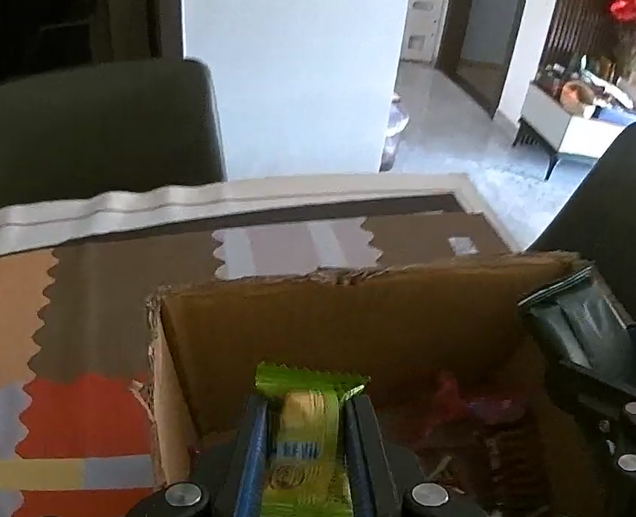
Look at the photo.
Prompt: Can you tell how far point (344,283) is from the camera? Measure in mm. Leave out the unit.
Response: 207

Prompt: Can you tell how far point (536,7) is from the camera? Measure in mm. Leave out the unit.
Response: 1990

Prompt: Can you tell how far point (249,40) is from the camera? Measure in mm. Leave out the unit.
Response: 1108

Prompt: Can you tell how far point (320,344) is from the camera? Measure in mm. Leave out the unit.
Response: 236

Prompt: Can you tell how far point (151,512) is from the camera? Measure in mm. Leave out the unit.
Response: 66

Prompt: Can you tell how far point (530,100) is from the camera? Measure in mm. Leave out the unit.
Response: 2145

